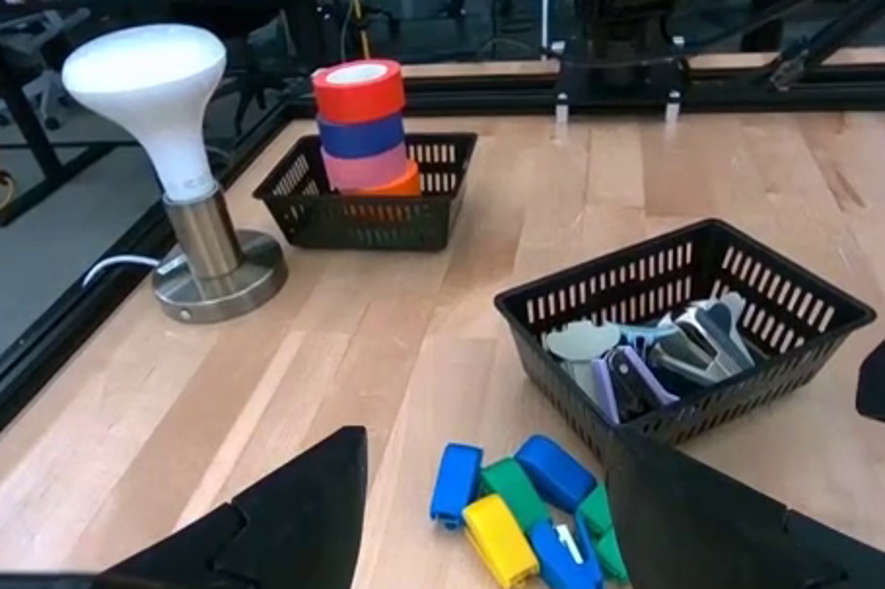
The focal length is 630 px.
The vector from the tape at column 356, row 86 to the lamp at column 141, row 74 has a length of 134 mm.
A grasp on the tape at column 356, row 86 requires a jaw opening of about 60 mm.
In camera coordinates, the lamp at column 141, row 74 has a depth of 354 mm.
